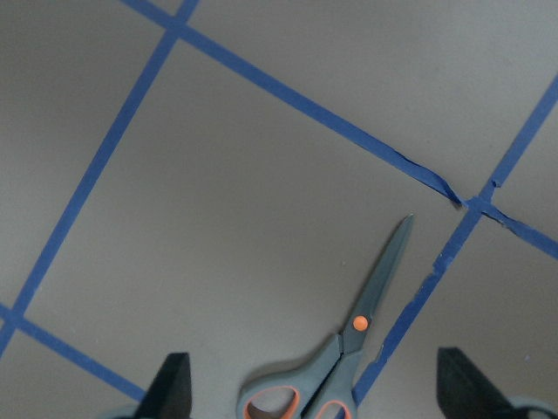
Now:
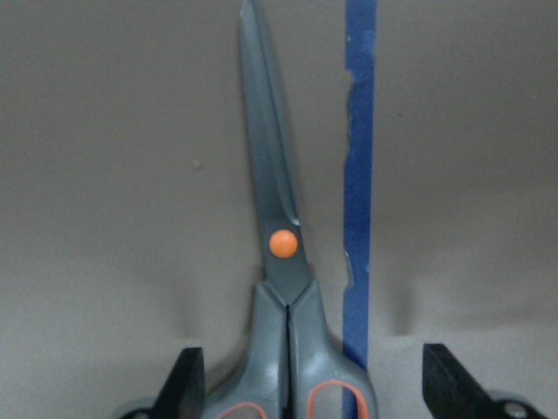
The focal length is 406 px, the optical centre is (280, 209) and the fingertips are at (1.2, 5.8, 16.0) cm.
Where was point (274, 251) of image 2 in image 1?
[354, 324]
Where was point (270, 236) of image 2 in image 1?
[356, 316]
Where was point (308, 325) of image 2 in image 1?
[347, 368]
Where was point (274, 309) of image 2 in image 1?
[337, 350]
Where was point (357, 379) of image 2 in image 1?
[353, 410]
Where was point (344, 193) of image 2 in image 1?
[398, 317]
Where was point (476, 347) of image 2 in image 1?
out of view
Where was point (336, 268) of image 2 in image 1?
[373, 349]
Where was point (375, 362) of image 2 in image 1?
[363, 408]
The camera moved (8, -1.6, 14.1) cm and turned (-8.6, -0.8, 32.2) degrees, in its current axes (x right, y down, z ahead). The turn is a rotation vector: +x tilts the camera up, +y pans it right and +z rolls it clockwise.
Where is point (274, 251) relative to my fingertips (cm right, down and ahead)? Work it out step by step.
In image 1: (354, 324)
Lens distortion: small
With the camera's turn undone = (354, 324) rotated by (8.6, 0.8, -32.2) degrees = (390, 207)
Shift in x = 390 - 274 = 116 px
Pixels from centre = 390 - 280 = 110 px
Depth = (focal length * move right - pixels from centre * move ahead) / shift = (406 * 8 - 110 * 14.1) / 116 = (3248 - 1551) / 116 = 1697 / 116 = 14.6 cm
Right of the camera = (x - centre x) * depth / focal length = (274 - 280) * 14.6 / 406 = -0.2 cm
Down from the camera = (y - centre y) * depth / focal length = (251 - 209) * 14.6 / 406 = 1.5 cm
From the fingertips = (right, down, depth) - fingertips = (-0.2, 1.5, 14.6) - (1.2, 5.8, 16.0) = (-1.4, -4.3, -1.4) cm
Between the fingers? no
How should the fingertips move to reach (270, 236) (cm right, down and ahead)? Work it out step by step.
In image 1: (356, 316)
Lens distortion: small
With the camera's turn undone = (356, 316) rotated by (8.6, 0.8, -32.2) degrees = (388, 199)
Shift in x = 388 - 270 = 118 px
Pixels from centre = 388 - 280 = 108 px
Depth = (focal length * move right - pixels from centre * move ahead) / shift = (406 * 8 - 108 * 14.1) / 118 = (3248 - 1522.8) / 118 = 1725.2 / 118 = 14.6 cm
Right of the camera = (x - centre x) * depth / focal length = (270 - 280) * 14.6 / 406 = -0.4 cm
Down from the camera = (y - centre y) * depth / focal length = (236 - 209) * 14.6 / 406 = 1.0 cm
From the fingertips = (right, down, depth) - fingertips = (-0.4, 1.0, 14.6) - (1.2, 5.8, 16.0) = (-1.6, -4.8, -1.4) cm
Between the fingers? no
